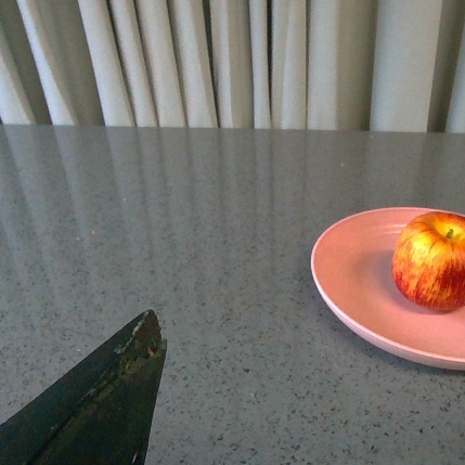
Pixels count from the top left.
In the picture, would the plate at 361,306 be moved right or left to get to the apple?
right
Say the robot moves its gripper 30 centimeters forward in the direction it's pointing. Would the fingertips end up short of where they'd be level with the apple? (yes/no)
No.
